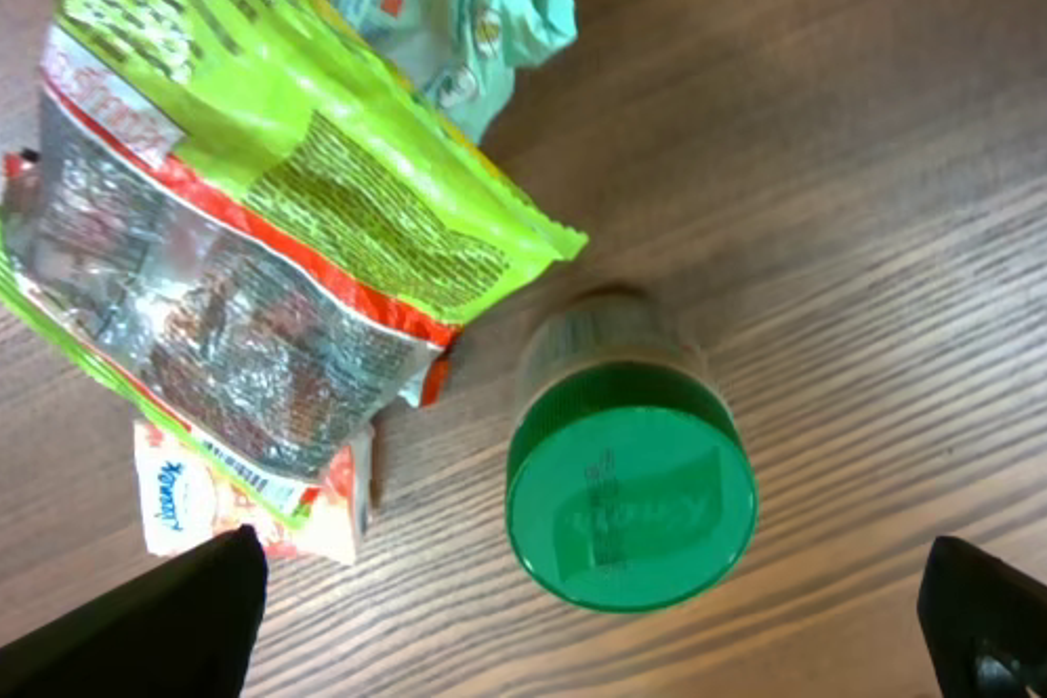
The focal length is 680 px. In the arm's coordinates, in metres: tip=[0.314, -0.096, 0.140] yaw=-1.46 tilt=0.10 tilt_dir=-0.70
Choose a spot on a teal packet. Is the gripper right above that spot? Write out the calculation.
Teal packet: at (453, 5)
Going straight down, the gripper lands at: (563, 264)
Error right in the image ≈ -0.027 m
Error up in the image ≈ 0.080 m
Image right, in the arm's axes = (cos(yaw), sin(yaw)) = (cos(-1.46), sin(-1.46)) = (0.111, -0.994)
Image up, in the arm's axes = (-sin(yaw), cos(yaw)) = (0.994, 0.111)
Move = error right · image right + error up · image up = -0.027 · (0.111, -0.994) + 0.080 · (0.994, 0.111) = (0.077, 0.036) m
New position = tip + move = (0.314, -0.096) + (0.077, 0.036) = (0.391, -0.060) m
Distance to move = √(0.077² + 0.036²) = 0.085 m
Lined up (within 0.02 m)? 0.085 ≥ 0.02, so no
